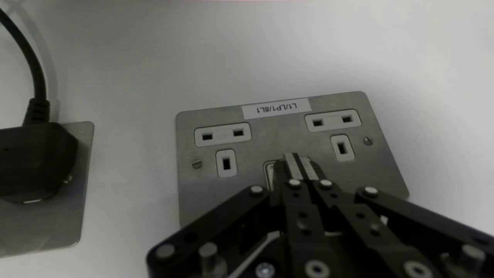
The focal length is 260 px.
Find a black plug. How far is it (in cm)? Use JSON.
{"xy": [36, 162], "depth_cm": 15.2}
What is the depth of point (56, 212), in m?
0.165
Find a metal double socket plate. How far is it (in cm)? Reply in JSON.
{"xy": [274, 140], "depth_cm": 18.7}
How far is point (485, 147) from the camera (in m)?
0.185
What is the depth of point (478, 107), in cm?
20.0
